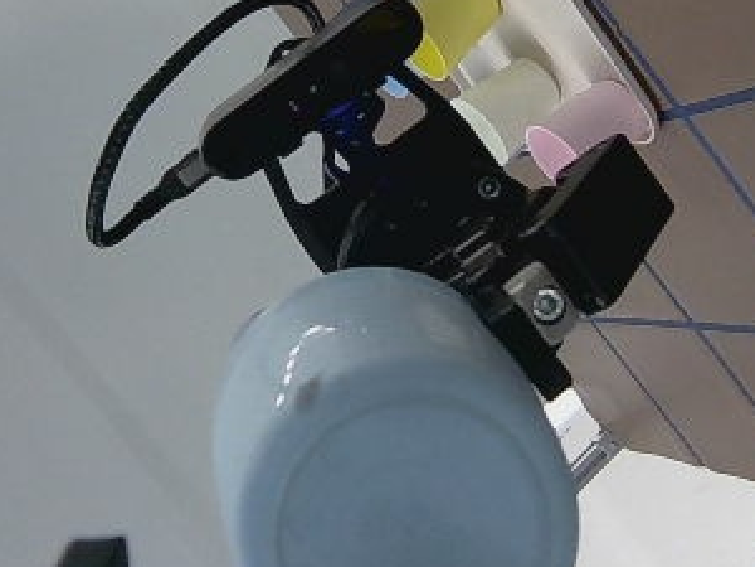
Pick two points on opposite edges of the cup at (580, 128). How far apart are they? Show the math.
Physical size ≈ 10.3 cm
Edges: (528, 151), (640, 103)
Apparent size = √((640 - 528)² + (151 - 103)²) = 122 px
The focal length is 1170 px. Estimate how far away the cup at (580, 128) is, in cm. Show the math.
Distance = focal length × physical size / apparent size = 1170 × 10.3 / 122 = 98.8 cm
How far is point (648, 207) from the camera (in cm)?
40.5
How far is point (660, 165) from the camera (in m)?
1.042
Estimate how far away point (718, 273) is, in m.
1.104
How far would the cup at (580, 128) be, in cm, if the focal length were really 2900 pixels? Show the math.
Distance = focal length × physical size / apparent size = 2900 × 10.3 / 122 = 244.8 cm
